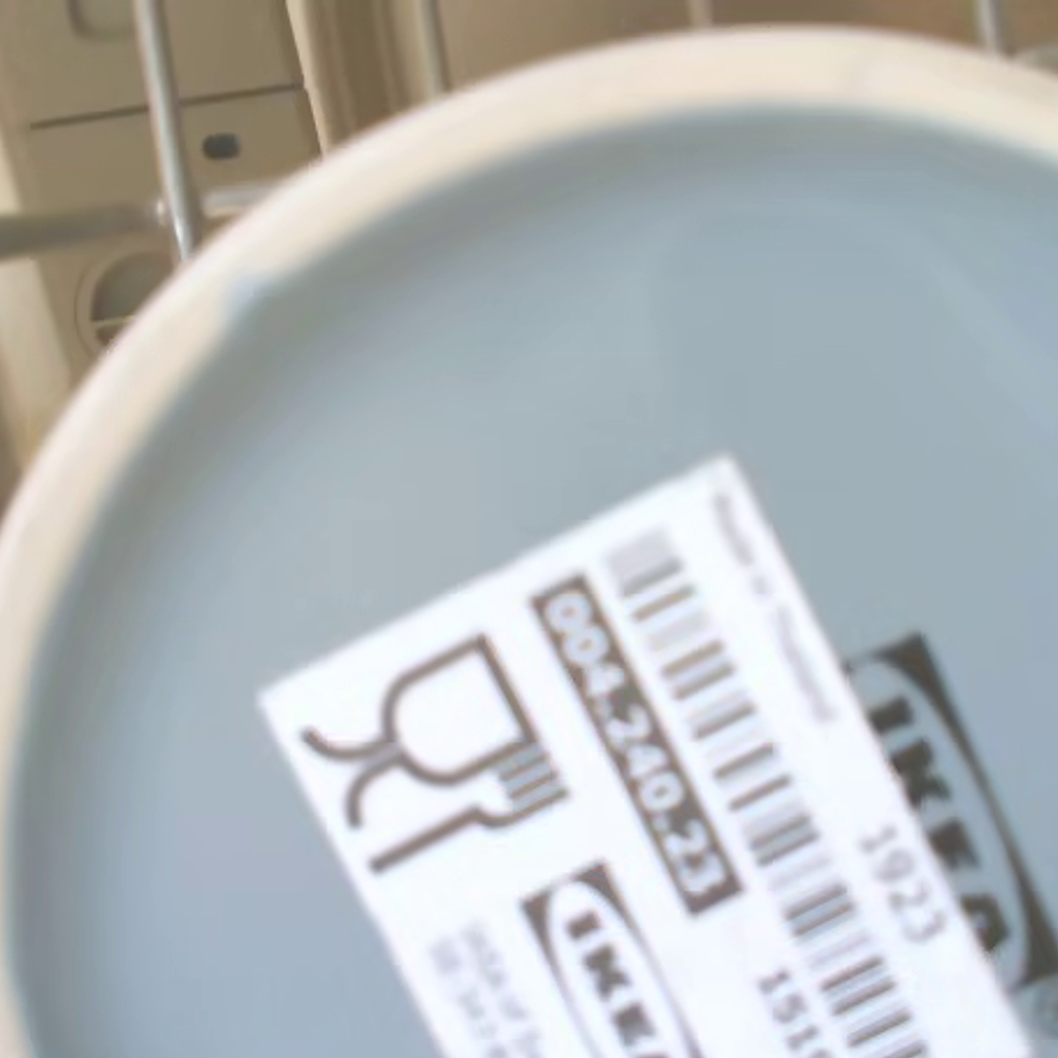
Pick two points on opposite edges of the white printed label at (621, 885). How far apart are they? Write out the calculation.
Physical size: about 2.5 cm
Endpoints: (414, 992), (881, 753)
Size in the image = sqrt((881 - 414)^2 + (992 - 753)^2) = 525 px
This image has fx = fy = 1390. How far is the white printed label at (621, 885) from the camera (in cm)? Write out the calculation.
Distance = focal length * physical size / size in the image = 1390 * 2.5 / 525 = 6.6 cm
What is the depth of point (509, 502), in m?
0.07
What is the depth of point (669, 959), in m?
0.07
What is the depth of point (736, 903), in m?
0.07
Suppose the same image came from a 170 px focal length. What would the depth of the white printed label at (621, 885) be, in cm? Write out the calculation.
Distance = focal length * physical size / size in the image = 170 * 2.5 / 525 = 0.8 cm
